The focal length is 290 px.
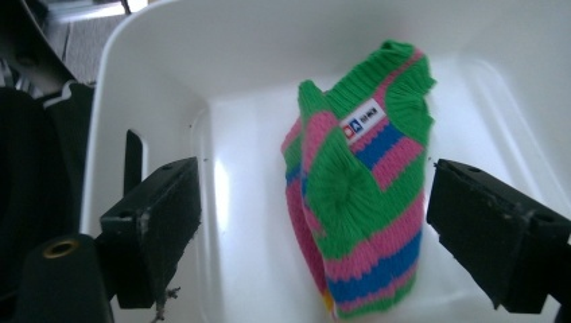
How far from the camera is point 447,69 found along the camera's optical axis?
9.30 inches

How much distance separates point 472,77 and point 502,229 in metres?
0.210

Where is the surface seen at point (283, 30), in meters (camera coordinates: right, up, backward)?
(-0.001, 0.090, -0.200)

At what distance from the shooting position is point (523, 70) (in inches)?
8.40

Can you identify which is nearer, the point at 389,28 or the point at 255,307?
the point at 255,307

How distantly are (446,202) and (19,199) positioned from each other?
29.6 centimetres

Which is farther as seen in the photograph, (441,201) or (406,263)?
(406,263)

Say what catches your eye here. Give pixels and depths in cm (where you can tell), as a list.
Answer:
- label (362, 121): 19.7 cm
- striped knit garment (360, 202)

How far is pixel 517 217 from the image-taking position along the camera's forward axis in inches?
2.46

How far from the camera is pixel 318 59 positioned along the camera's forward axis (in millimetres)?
229

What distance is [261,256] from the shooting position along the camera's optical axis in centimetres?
19.9

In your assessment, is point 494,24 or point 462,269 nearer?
point 462,269

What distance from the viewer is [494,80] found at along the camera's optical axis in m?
0.228

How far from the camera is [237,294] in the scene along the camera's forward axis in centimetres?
19.1

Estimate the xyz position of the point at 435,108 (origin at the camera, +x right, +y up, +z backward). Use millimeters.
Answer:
(116, 41, -225)

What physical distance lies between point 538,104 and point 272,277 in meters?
0.222

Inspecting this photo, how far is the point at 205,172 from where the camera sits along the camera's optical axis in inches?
8.77

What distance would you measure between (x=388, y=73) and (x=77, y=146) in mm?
273
